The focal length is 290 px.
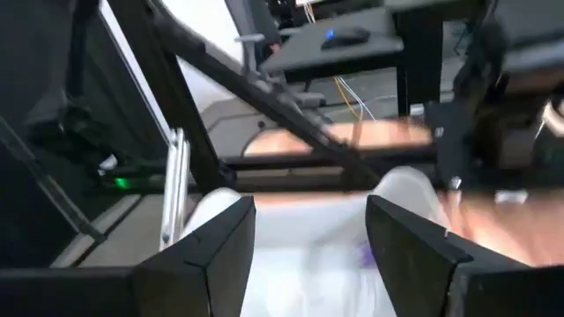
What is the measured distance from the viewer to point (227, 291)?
0.072m

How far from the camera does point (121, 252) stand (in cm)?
165.3

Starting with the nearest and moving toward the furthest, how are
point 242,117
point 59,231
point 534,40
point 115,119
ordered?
point 534,40 < point 59,231 < point 115,119 < point 242,117

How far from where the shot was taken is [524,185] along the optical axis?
0.267 metres

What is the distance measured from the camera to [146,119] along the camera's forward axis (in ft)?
7.323

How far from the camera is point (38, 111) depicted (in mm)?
429

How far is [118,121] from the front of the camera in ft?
6.679

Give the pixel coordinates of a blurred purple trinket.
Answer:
(366, 254)

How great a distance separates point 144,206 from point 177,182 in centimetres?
190.2

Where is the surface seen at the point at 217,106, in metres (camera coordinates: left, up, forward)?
(0.831, 0.607, 3.382)

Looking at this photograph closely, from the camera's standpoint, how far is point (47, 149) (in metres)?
0.451

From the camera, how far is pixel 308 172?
0.385 m

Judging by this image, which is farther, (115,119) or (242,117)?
(242,117)

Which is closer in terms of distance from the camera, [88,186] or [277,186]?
[277,186]

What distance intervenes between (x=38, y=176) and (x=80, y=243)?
47.6cm

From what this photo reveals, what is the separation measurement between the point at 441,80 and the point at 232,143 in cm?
194.2

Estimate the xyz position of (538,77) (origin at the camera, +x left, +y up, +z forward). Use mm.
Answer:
(-199, 64, 224)

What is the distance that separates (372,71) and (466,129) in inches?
15.09
